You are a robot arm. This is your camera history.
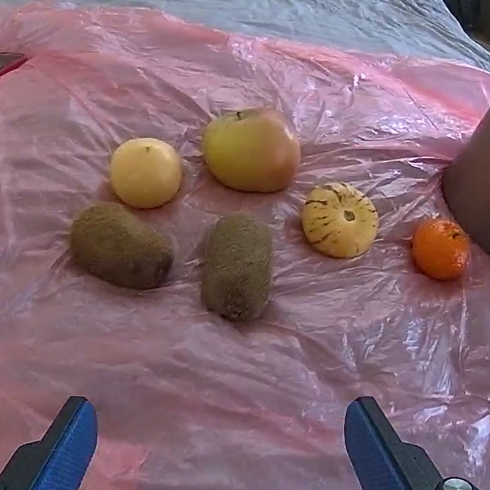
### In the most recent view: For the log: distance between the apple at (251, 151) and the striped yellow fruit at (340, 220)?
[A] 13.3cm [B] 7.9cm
B

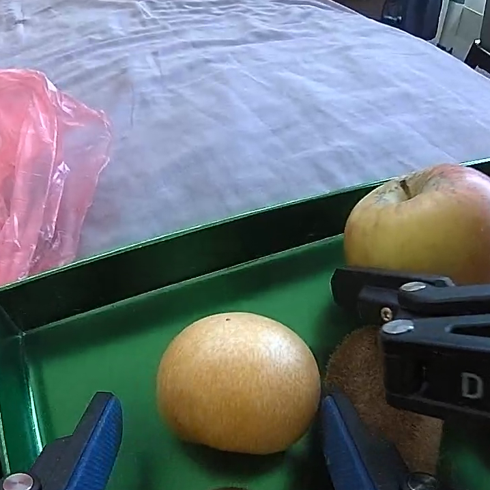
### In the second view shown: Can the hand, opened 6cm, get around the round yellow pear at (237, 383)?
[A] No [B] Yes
B

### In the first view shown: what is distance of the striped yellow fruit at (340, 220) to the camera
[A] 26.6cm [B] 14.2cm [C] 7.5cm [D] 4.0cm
A

